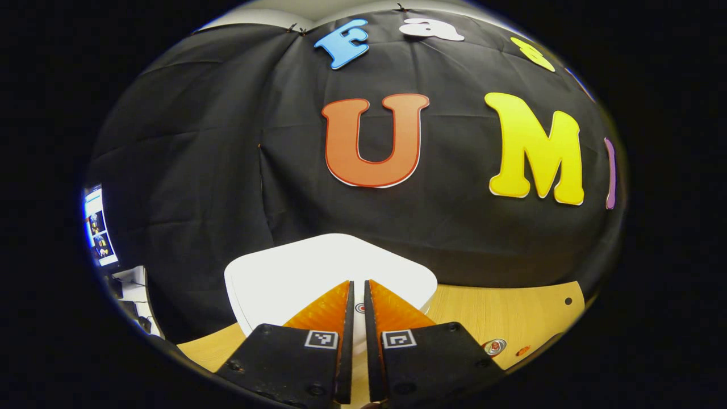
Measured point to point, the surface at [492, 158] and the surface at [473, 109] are 14.5 centimetres apart.
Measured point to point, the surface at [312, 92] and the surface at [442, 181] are 53.8 centimetres apart.
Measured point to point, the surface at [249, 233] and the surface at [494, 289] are 88.9 centimetres apart.
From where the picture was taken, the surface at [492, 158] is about 32.3 centimetres away.
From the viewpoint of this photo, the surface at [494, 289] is 40.5 centimetres away.
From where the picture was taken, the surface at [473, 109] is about 31.3 centimetres away.
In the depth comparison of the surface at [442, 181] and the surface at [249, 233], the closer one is the surface at [442, 181].
